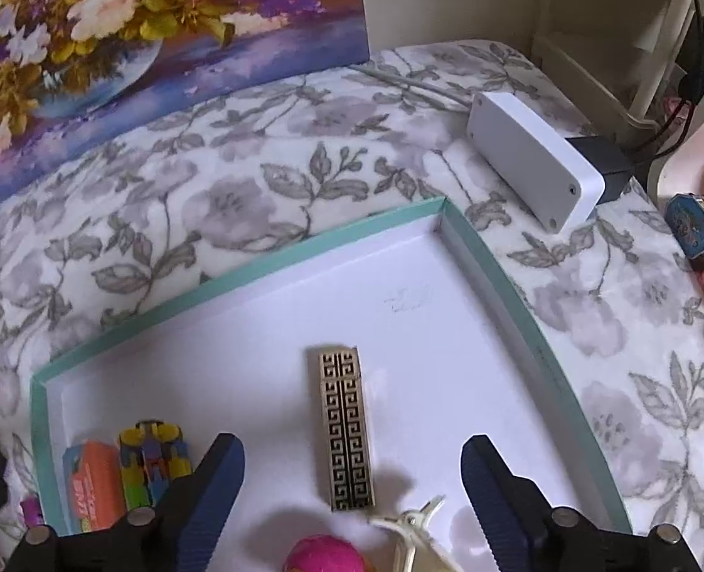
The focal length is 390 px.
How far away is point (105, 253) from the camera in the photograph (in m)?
0.26

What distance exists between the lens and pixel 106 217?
0.28 meters

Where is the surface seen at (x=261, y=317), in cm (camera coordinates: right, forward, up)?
(-5.2, 21.8, -1.8)

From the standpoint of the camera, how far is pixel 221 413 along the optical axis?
0.19 meters

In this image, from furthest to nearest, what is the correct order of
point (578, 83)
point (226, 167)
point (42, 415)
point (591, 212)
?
point (578, 83)
point (226, 167)
point (591, 212)
point (42, 415)

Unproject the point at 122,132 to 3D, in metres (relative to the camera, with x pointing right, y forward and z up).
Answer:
(-0.244, 0.342, 0.176)

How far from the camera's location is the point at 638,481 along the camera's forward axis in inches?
6.06

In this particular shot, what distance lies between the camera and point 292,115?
31.6cm

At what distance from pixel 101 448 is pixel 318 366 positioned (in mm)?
134

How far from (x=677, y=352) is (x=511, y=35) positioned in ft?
1.45

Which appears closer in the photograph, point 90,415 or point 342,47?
point 90,415

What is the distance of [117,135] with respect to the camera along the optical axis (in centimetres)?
34.3

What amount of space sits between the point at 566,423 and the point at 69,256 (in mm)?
371

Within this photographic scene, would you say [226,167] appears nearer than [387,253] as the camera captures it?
No

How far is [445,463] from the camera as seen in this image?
0.17 meters

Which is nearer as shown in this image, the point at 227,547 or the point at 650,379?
the point at 227,547

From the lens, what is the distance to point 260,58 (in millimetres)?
330

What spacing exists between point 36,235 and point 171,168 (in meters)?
0.16

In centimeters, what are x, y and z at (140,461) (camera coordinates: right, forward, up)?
(-10.1, 14.8, -8.0)

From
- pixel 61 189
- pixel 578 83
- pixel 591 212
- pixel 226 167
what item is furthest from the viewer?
pixel 578 83

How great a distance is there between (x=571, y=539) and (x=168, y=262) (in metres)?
0.27

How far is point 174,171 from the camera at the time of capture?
293 millimetres

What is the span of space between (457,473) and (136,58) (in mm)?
432
